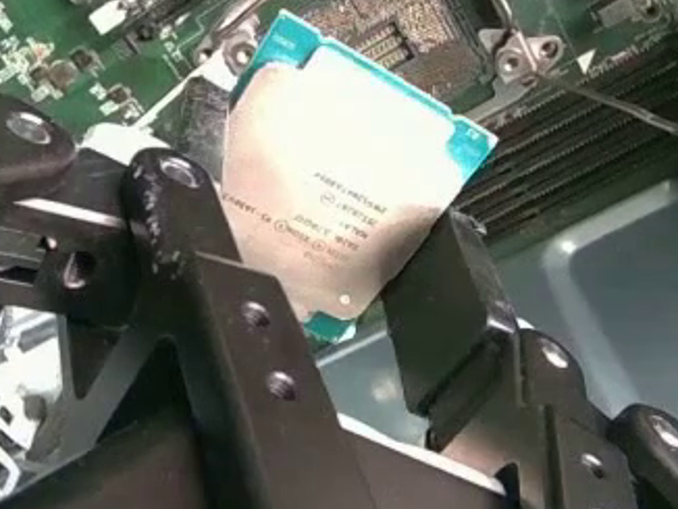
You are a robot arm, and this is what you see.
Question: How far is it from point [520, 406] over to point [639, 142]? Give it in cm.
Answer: 20.4 centimetres

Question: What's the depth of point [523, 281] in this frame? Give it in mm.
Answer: 295 millimetres.

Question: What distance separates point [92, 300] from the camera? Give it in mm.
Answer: Close to 106 millimetres.

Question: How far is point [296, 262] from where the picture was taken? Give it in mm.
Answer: About 151 millimetres.

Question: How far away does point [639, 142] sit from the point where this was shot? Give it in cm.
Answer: Depth: 28.8 centimetres.

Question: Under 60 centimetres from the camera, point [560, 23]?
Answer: Yes.

